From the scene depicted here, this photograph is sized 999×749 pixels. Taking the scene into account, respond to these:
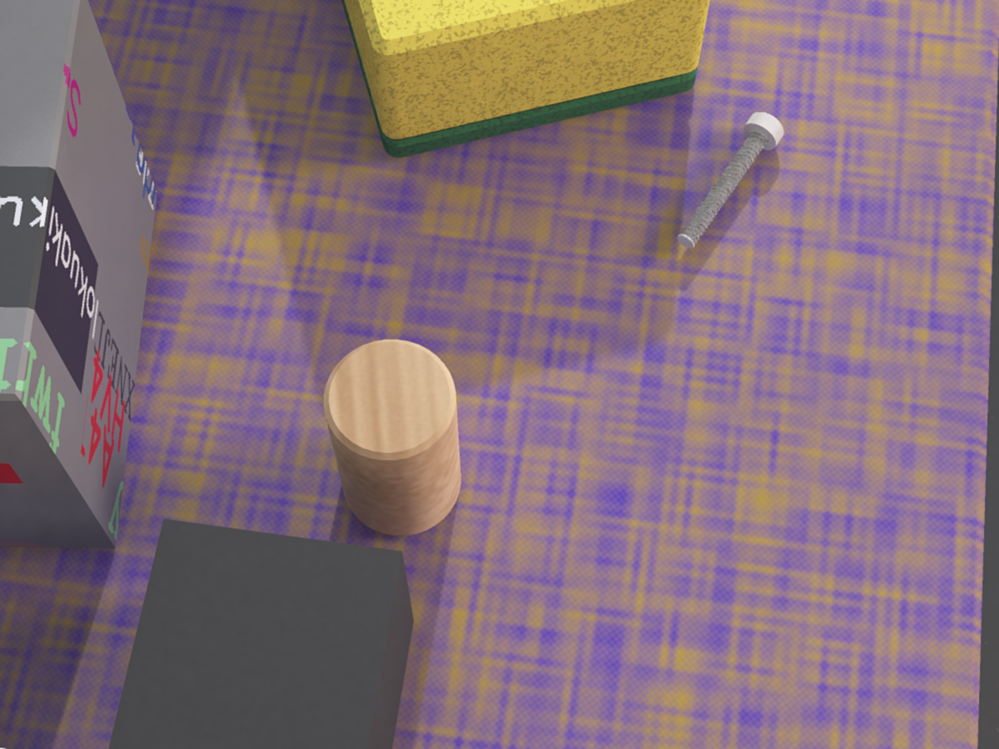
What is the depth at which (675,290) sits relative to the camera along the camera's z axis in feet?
1.091

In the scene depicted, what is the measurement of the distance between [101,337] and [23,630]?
2.19 inches

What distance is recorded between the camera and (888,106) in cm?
35.1

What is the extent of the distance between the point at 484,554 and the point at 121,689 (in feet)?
0.227

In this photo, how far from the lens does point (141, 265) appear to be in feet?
1.076

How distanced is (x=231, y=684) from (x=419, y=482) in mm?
49

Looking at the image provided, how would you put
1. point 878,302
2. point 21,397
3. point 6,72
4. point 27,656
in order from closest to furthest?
1. point 21,397
2. point 6,72
3. point 27,656
4. point 878,302

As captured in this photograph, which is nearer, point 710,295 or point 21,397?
point 21,397

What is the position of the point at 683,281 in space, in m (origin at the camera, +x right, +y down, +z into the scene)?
(0.036, -0.018, 0.334)

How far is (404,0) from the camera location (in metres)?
0.315

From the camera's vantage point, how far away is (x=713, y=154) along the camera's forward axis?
0.346 meters

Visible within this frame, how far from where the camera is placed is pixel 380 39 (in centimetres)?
31.2

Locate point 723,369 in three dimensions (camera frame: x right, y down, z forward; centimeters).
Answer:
(4.3, -0.1, 32.5)

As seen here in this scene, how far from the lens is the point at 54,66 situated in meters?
0.272

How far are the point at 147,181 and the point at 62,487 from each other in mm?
77

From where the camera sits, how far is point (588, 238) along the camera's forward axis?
0.338 metres

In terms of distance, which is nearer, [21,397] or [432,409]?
[21,397]

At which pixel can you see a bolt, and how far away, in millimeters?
[757,140], 341 millimeters
